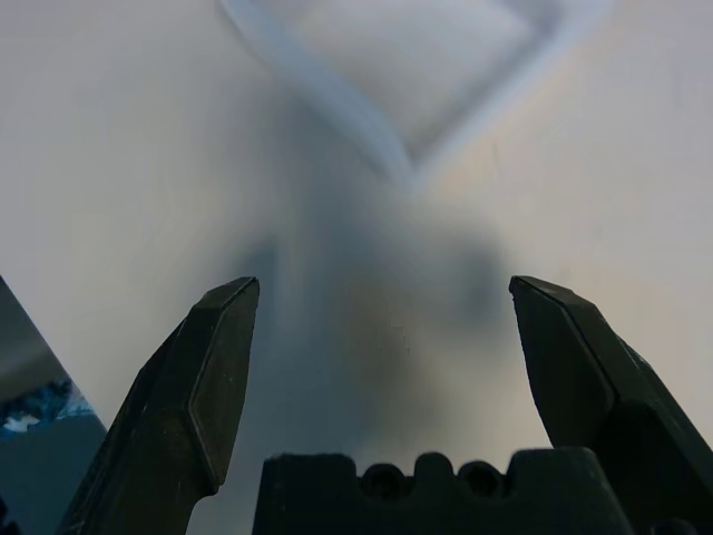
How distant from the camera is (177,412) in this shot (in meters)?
0.075

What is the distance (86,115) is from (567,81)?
0.198 metres

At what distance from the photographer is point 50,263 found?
0.175 m

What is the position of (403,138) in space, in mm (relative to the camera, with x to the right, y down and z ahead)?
(20, -48, 164)

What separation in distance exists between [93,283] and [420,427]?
13.4 cm

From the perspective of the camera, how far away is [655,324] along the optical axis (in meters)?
0.136

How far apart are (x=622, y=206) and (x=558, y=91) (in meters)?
0.048

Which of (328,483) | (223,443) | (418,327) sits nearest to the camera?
(328,483)

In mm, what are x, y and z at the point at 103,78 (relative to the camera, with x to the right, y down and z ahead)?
(-110, -84, 194)

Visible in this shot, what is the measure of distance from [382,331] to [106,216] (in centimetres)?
12.0

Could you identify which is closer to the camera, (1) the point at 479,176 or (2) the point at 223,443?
(2) the point at 223,443

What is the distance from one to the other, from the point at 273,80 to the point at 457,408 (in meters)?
0.143

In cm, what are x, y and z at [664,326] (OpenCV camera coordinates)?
(9.9, 1.8, 13.6)

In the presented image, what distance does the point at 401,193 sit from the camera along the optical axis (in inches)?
6.26

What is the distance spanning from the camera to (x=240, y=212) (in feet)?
0.550

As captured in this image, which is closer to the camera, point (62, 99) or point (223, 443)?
point (223, 443)

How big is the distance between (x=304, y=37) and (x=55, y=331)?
15.4 centimetres

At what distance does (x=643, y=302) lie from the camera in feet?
0.454

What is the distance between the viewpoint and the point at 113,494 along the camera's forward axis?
2.44 inches

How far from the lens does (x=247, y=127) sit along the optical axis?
17.6 centimetres

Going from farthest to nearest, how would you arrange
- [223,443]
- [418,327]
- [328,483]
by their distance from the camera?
[418,327], [223,443], [328,483]

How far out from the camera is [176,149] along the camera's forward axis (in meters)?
0.179

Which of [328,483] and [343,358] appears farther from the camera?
[343,358]
